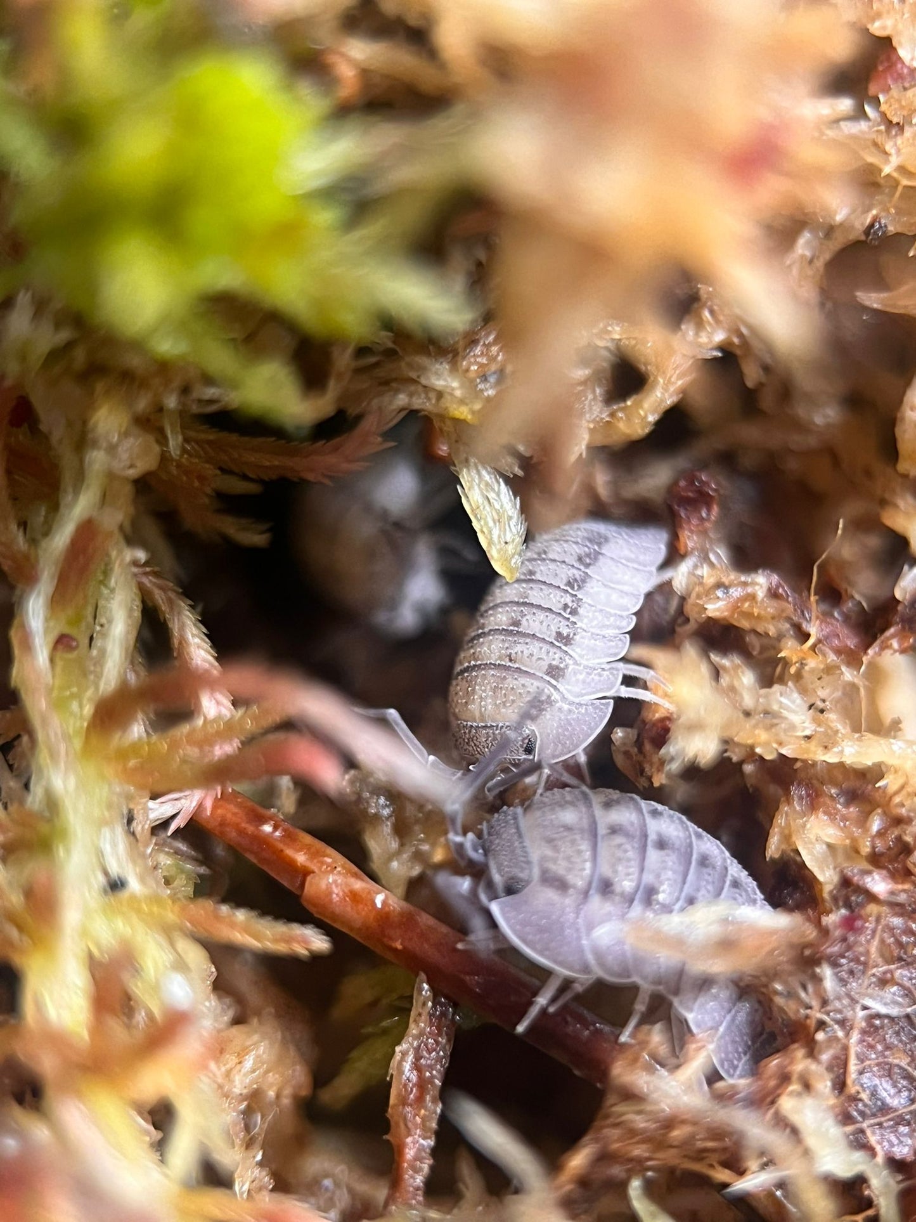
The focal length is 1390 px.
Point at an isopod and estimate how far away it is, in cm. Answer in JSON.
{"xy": [606, 888], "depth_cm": 4.3}
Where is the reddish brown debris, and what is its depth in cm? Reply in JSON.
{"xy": [407, 934], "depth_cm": 3.9}
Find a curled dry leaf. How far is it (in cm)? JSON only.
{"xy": [418, 1095], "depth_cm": 3.8}
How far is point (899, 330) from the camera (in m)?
0.039
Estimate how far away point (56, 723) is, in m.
0.032
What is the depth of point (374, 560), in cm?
4.5
